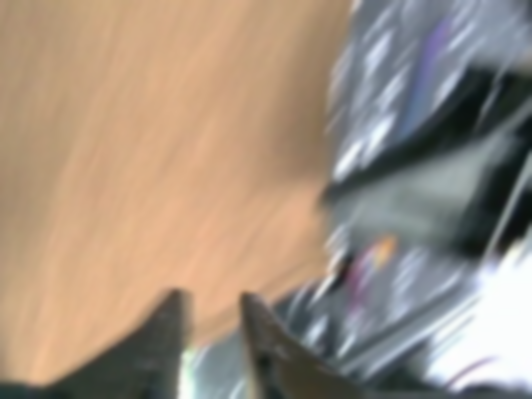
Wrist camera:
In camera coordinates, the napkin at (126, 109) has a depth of 8.7 inches.
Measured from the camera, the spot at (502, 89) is 11.4 inches away.
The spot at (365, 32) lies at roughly 14.6 inches from the camera.
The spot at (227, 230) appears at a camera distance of 11.8 inches.
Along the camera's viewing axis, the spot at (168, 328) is 4.2 inches out.
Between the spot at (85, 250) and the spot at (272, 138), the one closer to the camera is the spot at (85, 250).
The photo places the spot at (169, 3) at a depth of 8.9 inches.
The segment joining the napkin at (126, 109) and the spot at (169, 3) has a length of 1.9 inches.
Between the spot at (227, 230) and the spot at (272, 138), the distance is 2.4 inches.
